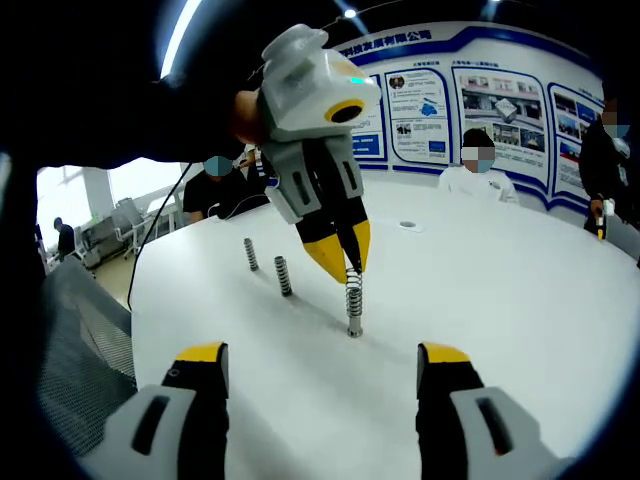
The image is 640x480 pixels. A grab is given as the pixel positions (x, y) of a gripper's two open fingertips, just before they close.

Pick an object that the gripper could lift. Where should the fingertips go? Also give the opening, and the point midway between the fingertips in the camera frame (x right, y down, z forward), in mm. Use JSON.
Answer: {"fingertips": [[331, 327], [375, 299]], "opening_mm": 60, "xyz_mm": [32, 66, 203]}

